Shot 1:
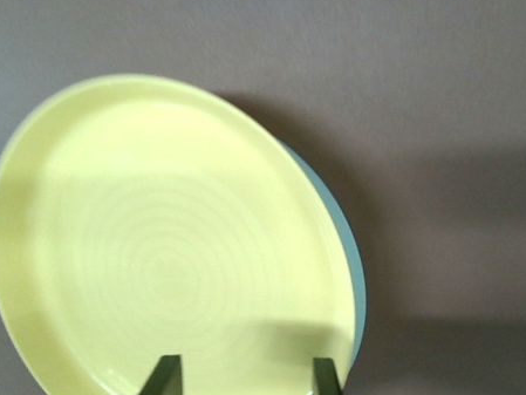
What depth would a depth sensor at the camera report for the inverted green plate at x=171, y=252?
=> 21.3 centimetres
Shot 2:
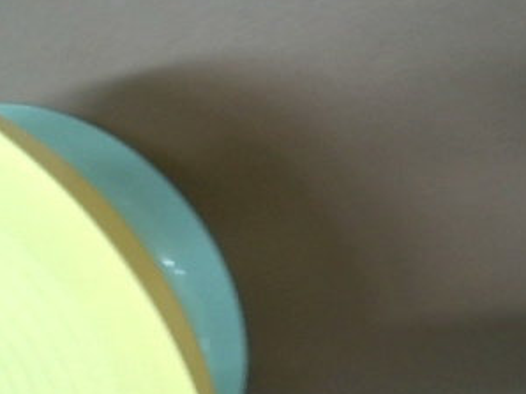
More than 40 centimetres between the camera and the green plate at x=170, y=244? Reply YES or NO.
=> NO
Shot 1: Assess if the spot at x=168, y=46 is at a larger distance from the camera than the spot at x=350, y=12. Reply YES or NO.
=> YES
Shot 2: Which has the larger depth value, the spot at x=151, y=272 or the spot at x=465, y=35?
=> The spot at x=465, y=35
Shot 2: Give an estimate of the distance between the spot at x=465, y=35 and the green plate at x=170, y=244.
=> 11.6 centimetres
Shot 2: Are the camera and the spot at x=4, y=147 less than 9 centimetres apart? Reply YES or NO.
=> NO
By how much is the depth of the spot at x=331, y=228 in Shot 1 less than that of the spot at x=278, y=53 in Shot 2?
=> 4.1 centimetres
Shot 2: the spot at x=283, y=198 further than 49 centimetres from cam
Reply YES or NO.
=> NO
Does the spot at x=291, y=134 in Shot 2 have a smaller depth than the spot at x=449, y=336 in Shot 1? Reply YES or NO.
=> NO
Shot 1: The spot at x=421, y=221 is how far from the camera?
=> 18.6 centimetres
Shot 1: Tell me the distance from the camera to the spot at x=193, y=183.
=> 20.0 centimetres
